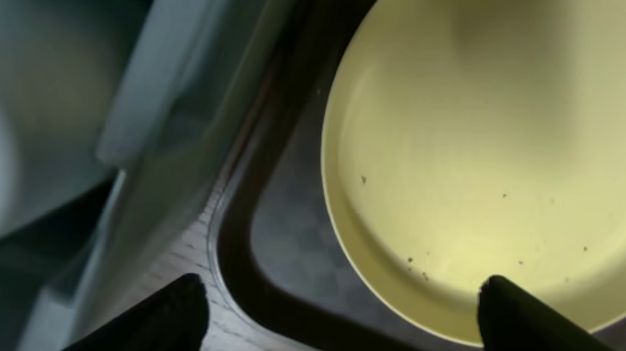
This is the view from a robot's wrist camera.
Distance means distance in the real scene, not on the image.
Please compute the straight-line distance between the point at x=319, y=195 and the point at x=79, y=295. 4.3 inches
how far away is the point at x=79, y=295 from the camera in this shot 3.2 inches
Which of the point at x=211, y=165 or the point at x=463, y=300 is the shorter distance from the camera? the point at x=211, y=165
